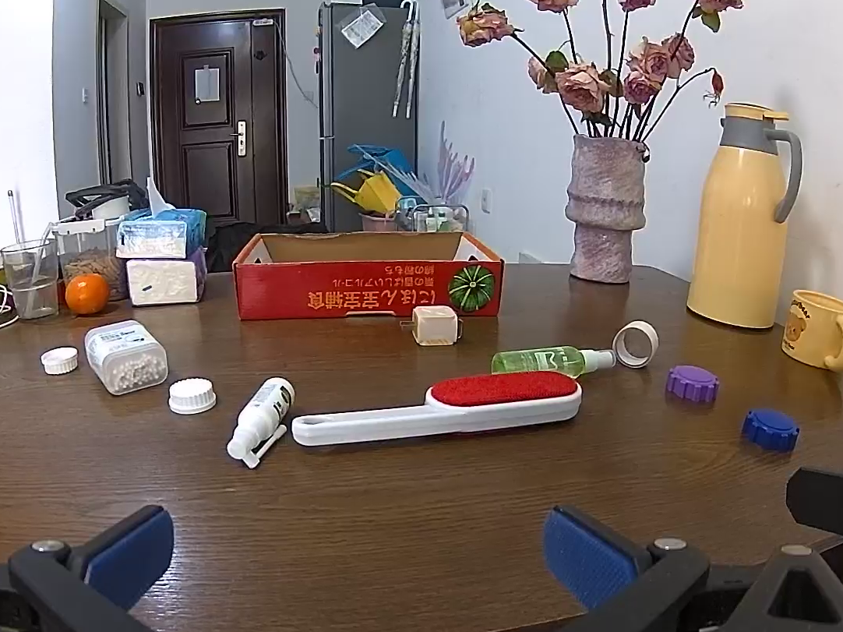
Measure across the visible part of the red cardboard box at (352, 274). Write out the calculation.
Physical size ≈ 32.0 cm
Opposite edges: (235, 277), (502, 272)
Apparent size = √((502 - 235)² + (277 - 272)²) = 267 px
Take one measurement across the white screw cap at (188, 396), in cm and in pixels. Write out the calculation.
Physical size ≈ 4.0 cm
Opposite edges: (168, 396), (216, 396)
Apparent size = 216 - 168 = 48 px
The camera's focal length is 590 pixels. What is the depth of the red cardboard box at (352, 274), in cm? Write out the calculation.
Distance from the camera = focal length · physical size / apparent size = 590 · 32.0 / 267 = 70.7 cm
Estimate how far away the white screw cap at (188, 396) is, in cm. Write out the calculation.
Distance from the camera = focal length · physical size / apparent size = 590 · 4.0 / 48 = 49.2 cm
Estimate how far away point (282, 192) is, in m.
4.835
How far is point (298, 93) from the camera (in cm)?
452.6
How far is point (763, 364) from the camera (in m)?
0.562
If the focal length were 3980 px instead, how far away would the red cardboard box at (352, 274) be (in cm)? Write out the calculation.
Distance from the camera = focal length · physical size / apparent size = 3980 · 32.0 / 267 = 477.0 cm
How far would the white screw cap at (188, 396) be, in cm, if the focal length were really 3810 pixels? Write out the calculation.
Distance from the camera = focal length · physical size / apparent size = 3810 · 4.0 / 48 = 317.5 cm
